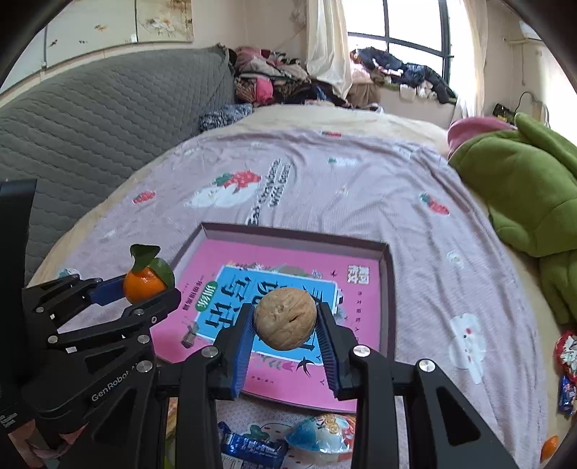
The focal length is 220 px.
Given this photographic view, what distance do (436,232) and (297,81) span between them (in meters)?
1.73

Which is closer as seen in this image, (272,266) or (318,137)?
(272,266)

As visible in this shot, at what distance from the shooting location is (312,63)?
5.109ft

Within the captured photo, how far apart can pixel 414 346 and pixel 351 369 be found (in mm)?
204

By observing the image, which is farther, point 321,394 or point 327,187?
point 327,187

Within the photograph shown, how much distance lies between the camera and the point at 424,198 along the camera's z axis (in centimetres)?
39.7

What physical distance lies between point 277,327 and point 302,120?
1.09 meters

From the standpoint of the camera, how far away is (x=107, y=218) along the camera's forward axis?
1.448 ft

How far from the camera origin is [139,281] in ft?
0.44

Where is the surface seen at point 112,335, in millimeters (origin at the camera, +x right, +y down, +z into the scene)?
(-94, 45, 86)

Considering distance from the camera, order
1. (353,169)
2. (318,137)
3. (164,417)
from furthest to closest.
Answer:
1. (318,137)
2. (353,169)
3. (164,417)

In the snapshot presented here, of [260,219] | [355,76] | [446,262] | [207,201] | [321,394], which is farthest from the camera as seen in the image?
[355,76]

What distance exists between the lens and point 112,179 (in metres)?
0.60

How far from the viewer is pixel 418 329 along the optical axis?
0.23 meters

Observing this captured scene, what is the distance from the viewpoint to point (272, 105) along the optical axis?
1.34m

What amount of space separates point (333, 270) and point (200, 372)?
10.03 inches

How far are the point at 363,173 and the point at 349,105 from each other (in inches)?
66.75

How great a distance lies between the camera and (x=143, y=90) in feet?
2.04

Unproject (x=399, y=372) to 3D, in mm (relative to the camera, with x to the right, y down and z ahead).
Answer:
(41, 44, 64)

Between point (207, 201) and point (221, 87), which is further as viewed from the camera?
point (221, 87)

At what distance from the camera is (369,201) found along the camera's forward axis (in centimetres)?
40.3

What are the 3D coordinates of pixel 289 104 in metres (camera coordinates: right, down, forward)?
(0.024, -1.098, 1.385)

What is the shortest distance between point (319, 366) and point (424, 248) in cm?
25.1
